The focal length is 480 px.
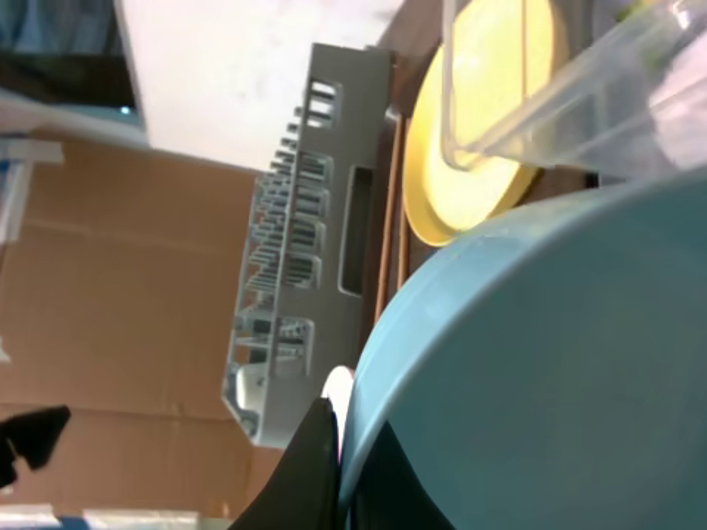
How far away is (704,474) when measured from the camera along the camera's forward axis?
0.121 meters

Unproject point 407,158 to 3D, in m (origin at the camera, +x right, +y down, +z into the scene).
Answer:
(0.047, -0.093, 0.420)

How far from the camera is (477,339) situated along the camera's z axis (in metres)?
0.105

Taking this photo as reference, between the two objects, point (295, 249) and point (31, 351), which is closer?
point (295, 249)

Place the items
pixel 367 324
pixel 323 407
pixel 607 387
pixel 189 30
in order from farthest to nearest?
1. pixel 189 30
2. pixel 367 324
3. pixel 607 387
4. pixel 323 407

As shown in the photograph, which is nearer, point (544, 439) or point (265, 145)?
point (544, 439)

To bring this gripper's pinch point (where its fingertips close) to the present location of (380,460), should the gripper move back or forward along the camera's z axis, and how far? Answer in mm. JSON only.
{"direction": "back", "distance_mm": 26}

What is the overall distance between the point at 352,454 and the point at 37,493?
1171 millimetres

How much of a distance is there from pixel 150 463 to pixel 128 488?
6.4 centimetres

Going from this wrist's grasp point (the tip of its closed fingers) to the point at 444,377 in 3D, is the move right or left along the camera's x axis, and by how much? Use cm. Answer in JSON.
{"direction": "right", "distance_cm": 2.3}

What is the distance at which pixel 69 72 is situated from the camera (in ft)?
3.122

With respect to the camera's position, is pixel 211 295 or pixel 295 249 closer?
pixel 295 249

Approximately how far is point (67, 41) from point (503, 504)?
1.038m

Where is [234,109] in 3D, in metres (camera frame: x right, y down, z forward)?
(-0.226, -0.296, 0.902)

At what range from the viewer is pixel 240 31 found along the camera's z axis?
675 millimetres

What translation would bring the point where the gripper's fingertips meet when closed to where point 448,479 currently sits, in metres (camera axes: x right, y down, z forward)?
(0.027, 0.019, 0.025)

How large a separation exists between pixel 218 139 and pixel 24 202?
1.460ft

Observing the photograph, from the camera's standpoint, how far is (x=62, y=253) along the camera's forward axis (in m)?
1.023

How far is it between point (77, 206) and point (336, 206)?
0.788 meters

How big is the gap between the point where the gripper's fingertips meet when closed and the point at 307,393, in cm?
41.3

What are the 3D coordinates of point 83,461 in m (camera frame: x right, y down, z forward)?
(-0.567, 0.413, 0.979)

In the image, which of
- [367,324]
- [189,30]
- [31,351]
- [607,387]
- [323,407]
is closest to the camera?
[323,407]

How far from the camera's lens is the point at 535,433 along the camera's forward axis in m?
0.124

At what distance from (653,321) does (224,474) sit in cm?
111.9

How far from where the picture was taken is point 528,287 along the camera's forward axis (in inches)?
3.94

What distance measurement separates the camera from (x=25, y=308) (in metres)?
0.986

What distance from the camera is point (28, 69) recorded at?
3.062 feet
